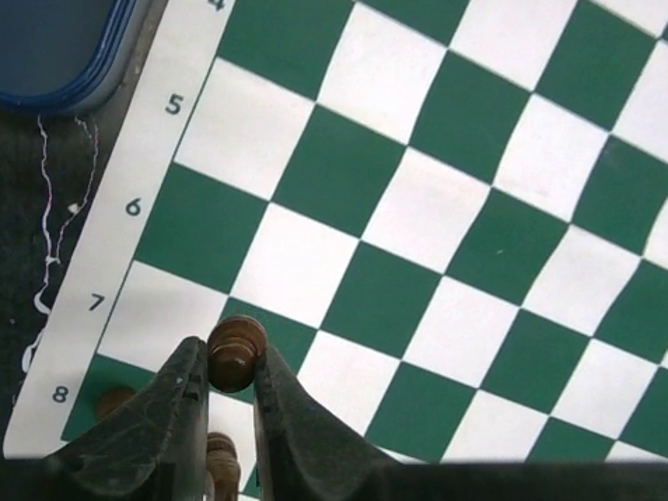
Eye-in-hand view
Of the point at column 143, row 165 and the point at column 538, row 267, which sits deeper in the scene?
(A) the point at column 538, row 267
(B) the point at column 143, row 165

A

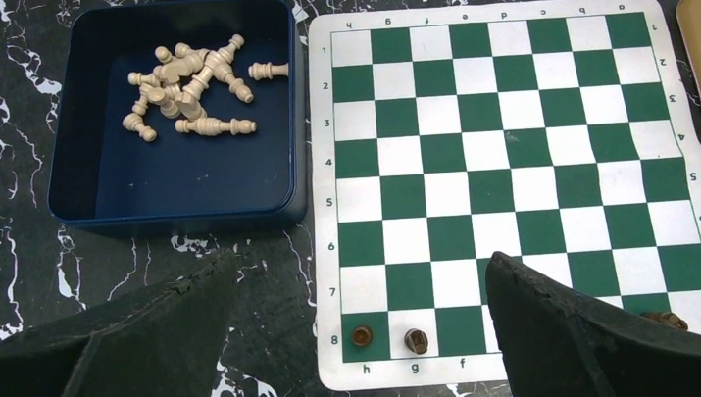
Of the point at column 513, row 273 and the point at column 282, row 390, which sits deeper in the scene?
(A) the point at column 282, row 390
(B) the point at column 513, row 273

A

